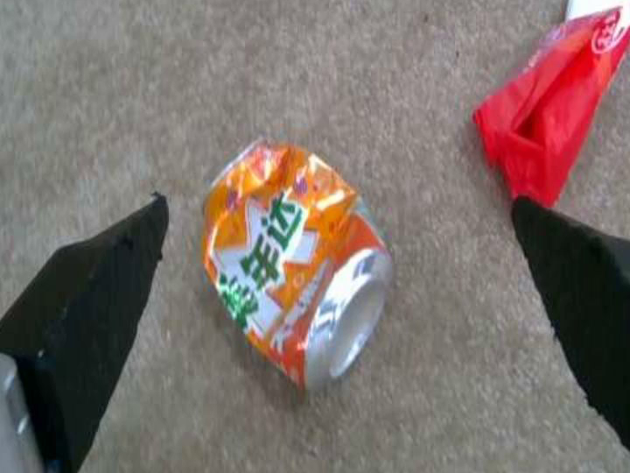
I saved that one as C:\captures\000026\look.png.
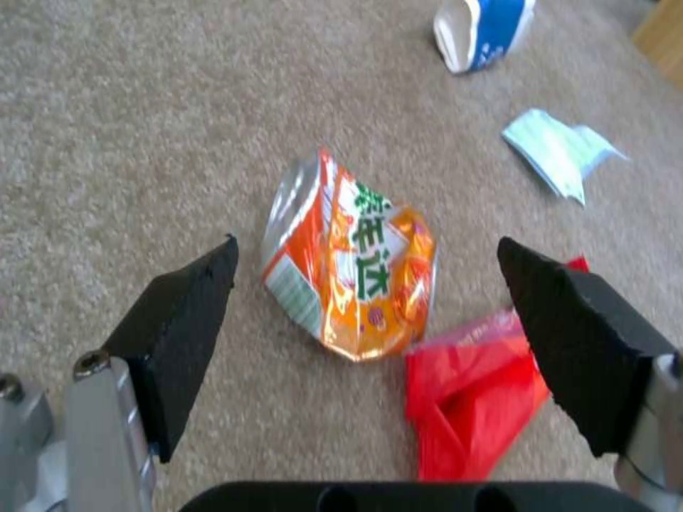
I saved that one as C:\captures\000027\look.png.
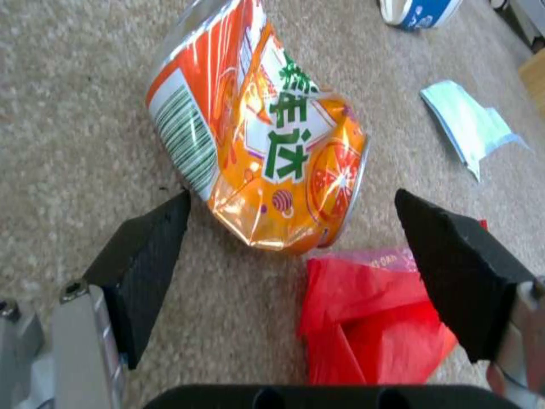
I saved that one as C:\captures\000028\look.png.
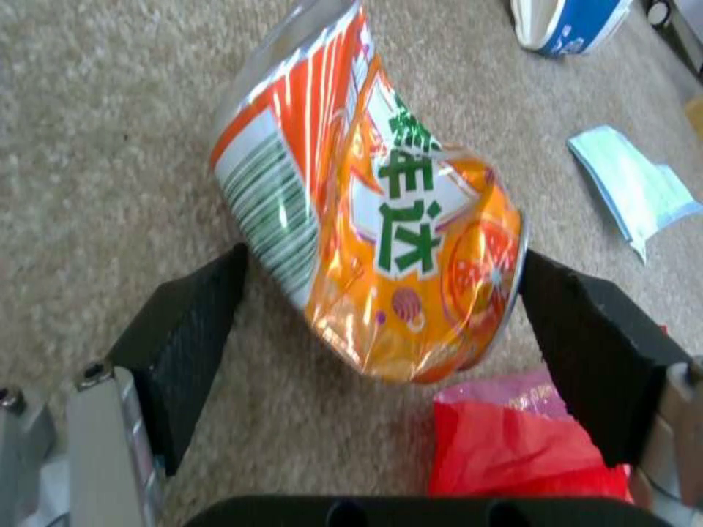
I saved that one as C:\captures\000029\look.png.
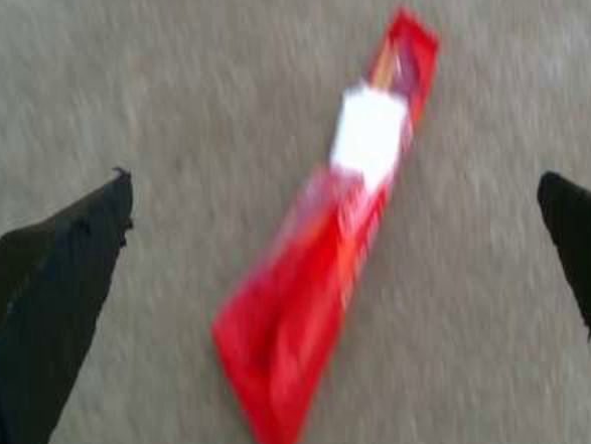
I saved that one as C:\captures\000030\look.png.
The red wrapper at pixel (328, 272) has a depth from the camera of 26.1 centimeters.
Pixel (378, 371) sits 28.3 centimeters from the camera.
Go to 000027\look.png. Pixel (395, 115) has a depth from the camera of 33.4 centimeters.
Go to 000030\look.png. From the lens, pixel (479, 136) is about 31.5 centimeters away.
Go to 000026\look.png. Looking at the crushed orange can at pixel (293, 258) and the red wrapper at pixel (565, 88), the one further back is the red wrapper.
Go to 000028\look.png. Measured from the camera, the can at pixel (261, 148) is 13.6 centimeters away.
